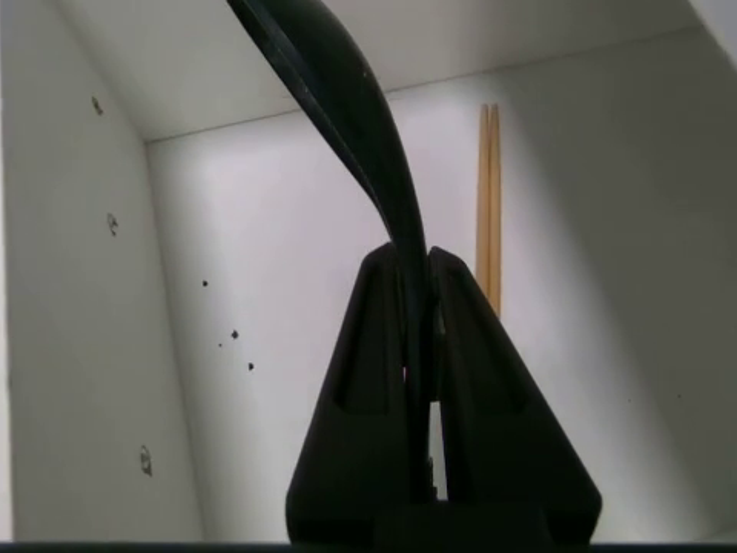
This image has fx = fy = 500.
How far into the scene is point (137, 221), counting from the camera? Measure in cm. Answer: Around 24.9 cm.
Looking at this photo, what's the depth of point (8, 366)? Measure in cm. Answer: Around 12.3 cm.
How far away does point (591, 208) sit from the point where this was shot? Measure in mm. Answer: Around 270 mm.
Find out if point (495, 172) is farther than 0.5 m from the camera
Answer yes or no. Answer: No.
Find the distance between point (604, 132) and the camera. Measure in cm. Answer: Around 28.7 cm.
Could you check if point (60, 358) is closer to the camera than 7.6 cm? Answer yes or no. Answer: No.
